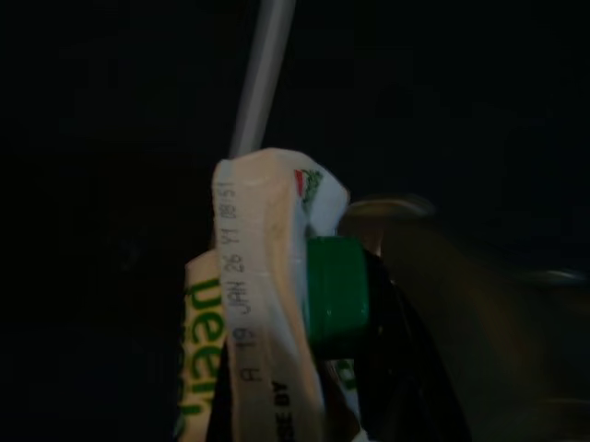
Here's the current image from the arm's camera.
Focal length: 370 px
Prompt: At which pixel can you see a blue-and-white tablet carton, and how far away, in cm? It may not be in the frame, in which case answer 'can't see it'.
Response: can't see it

Prompt: At which pixel can you see a white carton, and how far away, in cm? It may not be in the frame, in which case answer 'can't see it'.
Response: 258,276, 7.5 cm

Prompt: What is the longest measurement of the green screw cap (cm)? It may not be in the frame, in which case answer 'can't see it'.
Response: 2.6 cm.

